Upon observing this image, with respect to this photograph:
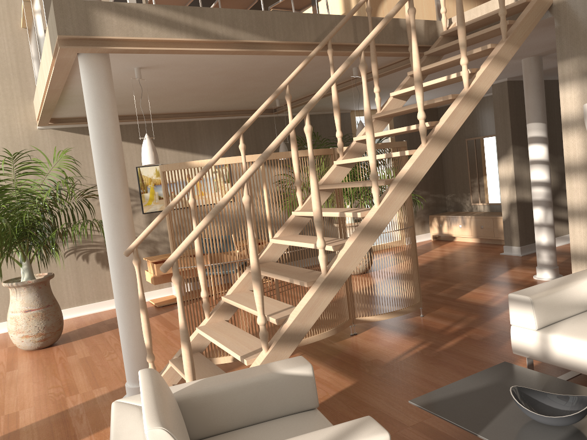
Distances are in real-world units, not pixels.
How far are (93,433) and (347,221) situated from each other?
453 centimetres

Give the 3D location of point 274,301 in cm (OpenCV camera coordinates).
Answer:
(-12, 52, 322)

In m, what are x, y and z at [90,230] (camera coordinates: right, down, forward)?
(-2.05, 0.10, 5.14)

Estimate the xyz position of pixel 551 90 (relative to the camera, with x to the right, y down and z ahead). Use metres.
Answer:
(3.67, -1.85, 7.23)

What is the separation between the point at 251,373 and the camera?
91.1 inches

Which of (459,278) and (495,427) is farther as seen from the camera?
(459,278)

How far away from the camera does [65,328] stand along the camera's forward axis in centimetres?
589

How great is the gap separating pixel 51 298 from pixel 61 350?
1.83 ft

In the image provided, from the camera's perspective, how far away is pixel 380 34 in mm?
4339

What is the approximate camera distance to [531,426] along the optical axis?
2119 millimetres

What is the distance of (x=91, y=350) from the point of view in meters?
4.93

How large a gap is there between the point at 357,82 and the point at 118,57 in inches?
111

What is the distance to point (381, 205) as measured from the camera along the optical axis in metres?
3.03

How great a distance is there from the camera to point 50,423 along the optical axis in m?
3.39

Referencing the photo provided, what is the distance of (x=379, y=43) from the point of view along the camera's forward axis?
433 cm

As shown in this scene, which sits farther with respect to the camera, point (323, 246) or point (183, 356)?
point (323, 246)

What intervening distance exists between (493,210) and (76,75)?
6857 mm

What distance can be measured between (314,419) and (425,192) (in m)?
7.51

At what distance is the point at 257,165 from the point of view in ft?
8.69

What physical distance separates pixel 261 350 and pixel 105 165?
5.41 feet

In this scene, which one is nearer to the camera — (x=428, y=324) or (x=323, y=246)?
(x=323, y=246)

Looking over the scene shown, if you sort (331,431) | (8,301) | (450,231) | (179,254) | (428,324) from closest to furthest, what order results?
1. (331,431)
2. (179,254)
3. (428,324)
4. (8,301)
5. (450,231)

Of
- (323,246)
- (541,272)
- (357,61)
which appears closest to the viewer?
(323,246)
